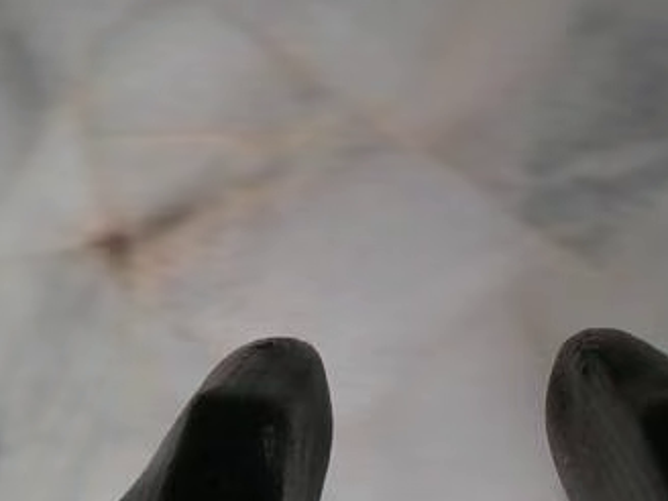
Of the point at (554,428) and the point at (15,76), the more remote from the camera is the point at (15,76).
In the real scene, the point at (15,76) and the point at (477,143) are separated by forty-five centimetres, point to point.
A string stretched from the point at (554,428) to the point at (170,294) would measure seventy centimetres.
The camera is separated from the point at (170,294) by seventy-eight centimetres.
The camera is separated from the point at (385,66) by seventy-nine centimetres.
